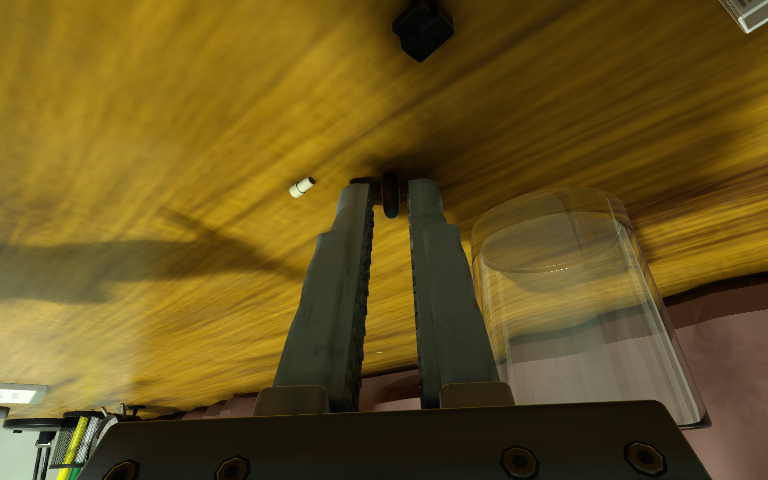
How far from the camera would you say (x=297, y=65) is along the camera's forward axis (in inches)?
4.67

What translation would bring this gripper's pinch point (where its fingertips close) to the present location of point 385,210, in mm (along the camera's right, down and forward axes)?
(-2, 4, -8)

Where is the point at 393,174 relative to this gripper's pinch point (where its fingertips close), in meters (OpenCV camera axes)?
(0.001, -0.010, -0.003)

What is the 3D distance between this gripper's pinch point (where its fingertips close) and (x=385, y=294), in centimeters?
13.4

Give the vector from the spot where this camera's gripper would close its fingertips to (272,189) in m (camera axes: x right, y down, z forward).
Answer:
(-0.047, -0.005, 0.005)

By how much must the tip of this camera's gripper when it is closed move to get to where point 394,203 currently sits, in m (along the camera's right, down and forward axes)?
(0.001, 0.002, -0.008)

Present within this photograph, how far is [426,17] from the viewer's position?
0.101 m

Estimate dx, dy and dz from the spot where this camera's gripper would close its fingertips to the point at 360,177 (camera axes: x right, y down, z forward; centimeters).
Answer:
(-1.2, -0.9, 0.0)

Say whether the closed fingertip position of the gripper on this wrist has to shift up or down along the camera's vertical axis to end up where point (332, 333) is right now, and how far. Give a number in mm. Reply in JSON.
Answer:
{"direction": "down", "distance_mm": 35}

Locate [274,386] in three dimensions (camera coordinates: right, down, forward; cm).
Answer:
(-2.1, 2.8, 8.1)

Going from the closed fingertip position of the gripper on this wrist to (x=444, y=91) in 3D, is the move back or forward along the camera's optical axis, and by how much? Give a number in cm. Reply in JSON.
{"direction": "back", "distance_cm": 3.8}

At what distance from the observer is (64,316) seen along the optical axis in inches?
12.13

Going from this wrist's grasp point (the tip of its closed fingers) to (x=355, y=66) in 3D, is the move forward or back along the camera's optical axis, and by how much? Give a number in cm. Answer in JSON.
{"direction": "back", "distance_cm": 4.8}

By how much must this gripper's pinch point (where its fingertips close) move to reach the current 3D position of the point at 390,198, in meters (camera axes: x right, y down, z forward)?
(0.000, 0.000, -0.007)

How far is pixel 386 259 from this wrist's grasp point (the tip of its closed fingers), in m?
0.076

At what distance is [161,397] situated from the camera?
704 millimetres

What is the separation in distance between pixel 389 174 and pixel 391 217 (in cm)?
1.7

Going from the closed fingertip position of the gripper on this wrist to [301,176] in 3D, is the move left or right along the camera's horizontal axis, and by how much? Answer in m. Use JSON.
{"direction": "left", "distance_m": 0.034}
